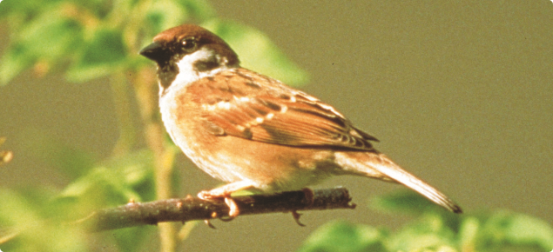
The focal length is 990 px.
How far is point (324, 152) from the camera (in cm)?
35.3
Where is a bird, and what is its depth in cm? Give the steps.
Position in the image: (259, 123)
Edges: (139, 53), (461, 212)
Size in pixels = sqrt((461 - 139)^2 + (212 - 53)^2) = 359 px
Actual size ≈ 13.3 cm
Distance = focal length * actual size / size in pixels = 990 * 13.3 / 359 = 36.7 cm
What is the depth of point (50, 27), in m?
0.357
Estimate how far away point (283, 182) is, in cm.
35.5
